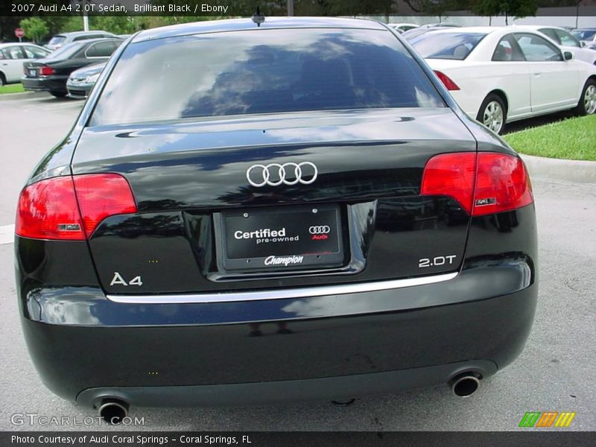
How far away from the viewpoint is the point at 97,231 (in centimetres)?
223

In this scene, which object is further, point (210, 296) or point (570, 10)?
point (570, 10)

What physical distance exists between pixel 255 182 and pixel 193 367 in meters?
0.66

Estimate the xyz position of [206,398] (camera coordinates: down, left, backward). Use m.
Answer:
(0.60, 0.32, -2.29)

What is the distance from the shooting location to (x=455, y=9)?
57.5 metres

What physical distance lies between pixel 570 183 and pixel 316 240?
531cm

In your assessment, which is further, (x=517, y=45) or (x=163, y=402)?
(x=517, y=45)

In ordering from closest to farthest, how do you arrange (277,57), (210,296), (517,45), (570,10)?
(210,296) → (277,57) → (517,45) → (570,10)

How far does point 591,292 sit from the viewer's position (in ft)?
13.6

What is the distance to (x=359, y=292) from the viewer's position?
2.23 m

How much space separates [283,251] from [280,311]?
0.67 feet

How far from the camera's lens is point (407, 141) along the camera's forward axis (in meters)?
2.33

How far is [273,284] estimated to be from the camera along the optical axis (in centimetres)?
224

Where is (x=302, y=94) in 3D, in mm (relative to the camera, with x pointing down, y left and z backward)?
(-564, -18, -2908)

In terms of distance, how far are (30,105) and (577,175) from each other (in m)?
15.5

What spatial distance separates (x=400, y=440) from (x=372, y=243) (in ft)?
3.08

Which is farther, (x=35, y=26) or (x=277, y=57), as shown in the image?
(x=35, y=26)

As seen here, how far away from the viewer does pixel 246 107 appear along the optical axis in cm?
282

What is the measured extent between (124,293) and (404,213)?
99 cm

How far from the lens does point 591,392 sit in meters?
3.02

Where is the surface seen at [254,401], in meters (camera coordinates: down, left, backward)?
(0.62, 0.15, -2.31)

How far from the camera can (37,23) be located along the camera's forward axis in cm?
5491

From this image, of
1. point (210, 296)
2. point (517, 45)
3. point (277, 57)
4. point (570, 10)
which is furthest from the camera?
point (570, 10)
